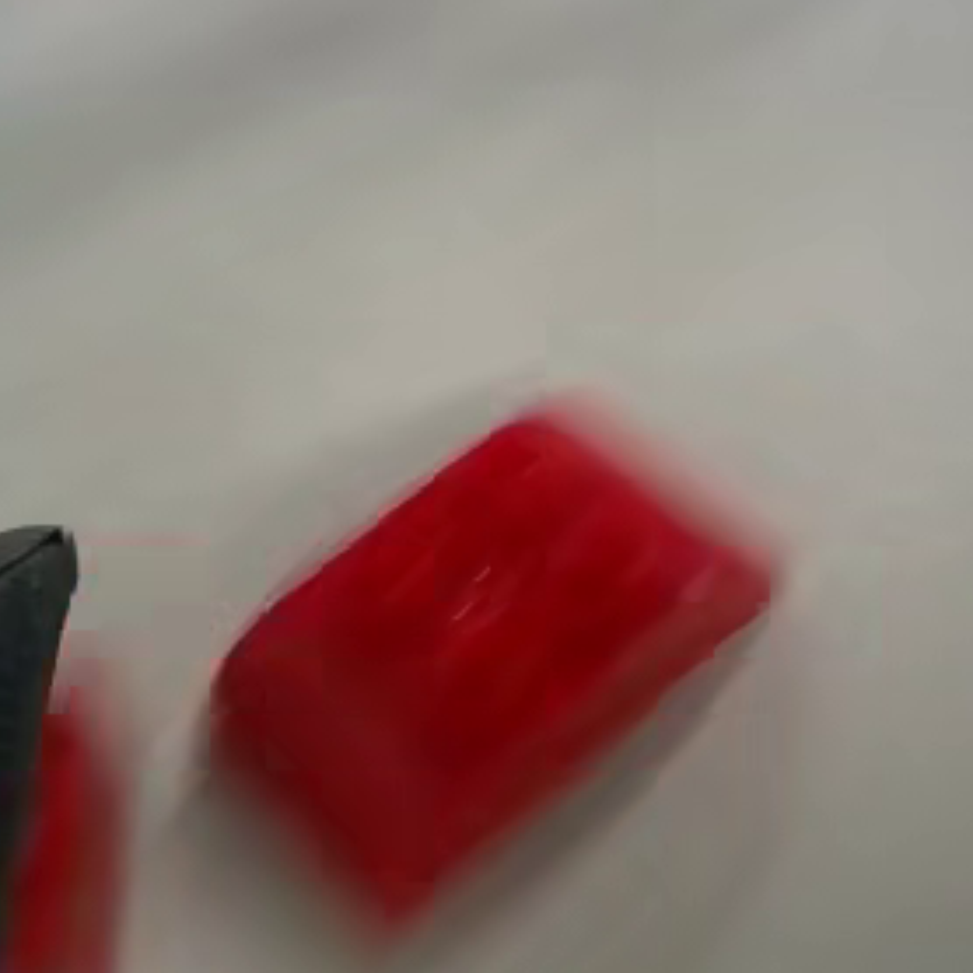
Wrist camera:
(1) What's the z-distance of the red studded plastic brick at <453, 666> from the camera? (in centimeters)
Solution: 14.0 cm
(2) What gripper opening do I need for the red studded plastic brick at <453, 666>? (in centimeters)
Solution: 3.6 cm
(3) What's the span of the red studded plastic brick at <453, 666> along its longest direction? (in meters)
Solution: 0.053 m
